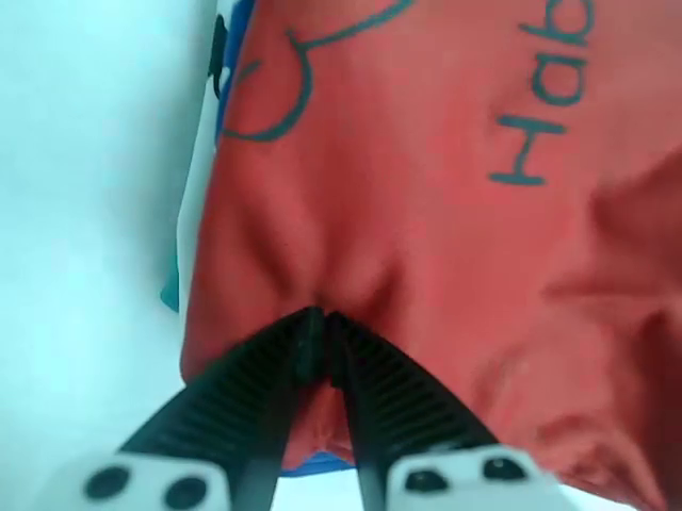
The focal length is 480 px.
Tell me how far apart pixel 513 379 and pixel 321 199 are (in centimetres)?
8.9

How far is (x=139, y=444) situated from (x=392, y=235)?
84mm

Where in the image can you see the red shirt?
(427, 192)

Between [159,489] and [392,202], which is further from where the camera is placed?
[392,202]

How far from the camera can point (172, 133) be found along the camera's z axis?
18.2cm

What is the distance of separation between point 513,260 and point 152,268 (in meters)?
0.131

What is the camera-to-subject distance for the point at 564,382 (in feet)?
0.554

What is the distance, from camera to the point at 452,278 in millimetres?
149

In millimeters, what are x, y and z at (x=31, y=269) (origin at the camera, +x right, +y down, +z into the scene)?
(-112, 8, 179)

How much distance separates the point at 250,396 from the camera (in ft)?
0.317

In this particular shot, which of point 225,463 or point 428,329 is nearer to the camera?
point 225,463

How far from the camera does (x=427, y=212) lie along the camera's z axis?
144 millimetres

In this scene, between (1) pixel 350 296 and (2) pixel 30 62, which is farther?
(2) pixel 30 62

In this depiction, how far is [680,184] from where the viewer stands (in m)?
0.162

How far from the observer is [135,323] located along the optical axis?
187 mm

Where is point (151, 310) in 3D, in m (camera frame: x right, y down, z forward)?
(-0.071, 0.024, 0.187)

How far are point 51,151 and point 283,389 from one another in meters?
0.135

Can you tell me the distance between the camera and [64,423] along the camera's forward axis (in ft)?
0.612
